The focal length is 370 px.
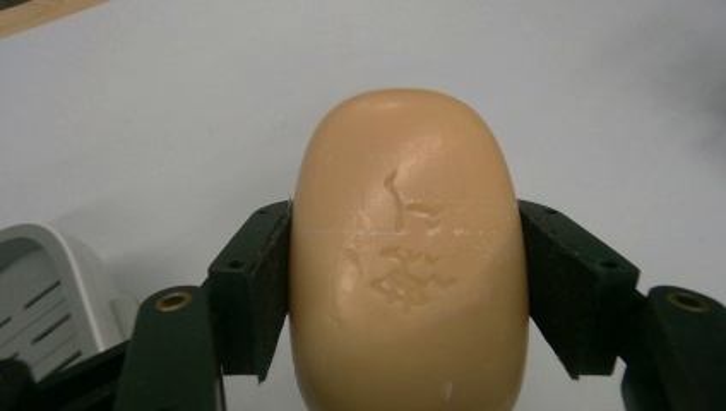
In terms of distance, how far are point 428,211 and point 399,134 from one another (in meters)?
0.02

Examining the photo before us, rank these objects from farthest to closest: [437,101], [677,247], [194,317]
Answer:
[677,247]
[437,101]
[194,317]

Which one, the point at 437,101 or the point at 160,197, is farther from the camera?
the point at 160,197

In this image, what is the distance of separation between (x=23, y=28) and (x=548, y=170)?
1.316 feet

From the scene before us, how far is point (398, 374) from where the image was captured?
67 millimetres

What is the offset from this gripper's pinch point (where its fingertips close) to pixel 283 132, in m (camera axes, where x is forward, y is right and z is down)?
(0.125, -0.061, -0.054)

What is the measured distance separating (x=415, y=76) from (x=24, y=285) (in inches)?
9.48

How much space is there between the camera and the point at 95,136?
238mm

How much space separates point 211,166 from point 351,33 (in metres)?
0.15

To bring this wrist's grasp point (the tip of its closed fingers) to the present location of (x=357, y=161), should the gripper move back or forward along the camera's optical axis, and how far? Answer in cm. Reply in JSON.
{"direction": "back", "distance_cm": 3.5}

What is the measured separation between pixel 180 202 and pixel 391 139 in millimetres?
176

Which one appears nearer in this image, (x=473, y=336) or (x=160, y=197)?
(x=473, y=336)

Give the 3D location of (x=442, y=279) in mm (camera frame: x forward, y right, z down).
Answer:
(71, 15, 14)

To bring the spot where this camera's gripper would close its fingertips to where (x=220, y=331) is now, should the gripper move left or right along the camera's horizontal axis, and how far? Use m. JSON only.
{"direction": "left", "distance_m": 0.035}

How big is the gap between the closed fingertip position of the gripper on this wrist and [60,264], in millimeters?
133

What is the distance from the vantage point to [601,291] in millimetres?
64

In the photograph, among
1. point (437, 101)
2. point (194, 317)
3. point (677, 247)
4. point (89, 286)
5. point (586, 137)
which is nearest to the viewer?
point (194, 317)

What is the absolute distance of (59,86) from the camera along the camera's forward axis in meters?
0.26

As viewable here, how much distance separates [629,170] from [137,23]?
0.37 metres

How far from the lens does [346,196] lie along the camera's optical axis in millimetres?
76

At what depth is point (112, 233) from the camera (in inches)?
8.11

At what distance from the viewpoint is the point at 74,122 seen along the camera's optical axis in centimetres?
24.3

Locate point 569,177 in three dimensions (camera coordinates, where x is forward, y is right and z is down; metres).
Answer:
(0.224, 0.125, -0.017)

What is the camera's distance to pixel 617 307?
0.07 metres

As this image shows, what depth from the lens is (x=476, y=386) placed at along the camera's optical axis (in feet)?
0.23

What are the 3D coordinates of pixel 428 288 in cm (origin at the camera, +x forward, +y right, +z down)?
(7.0, 1.2, 1.6)
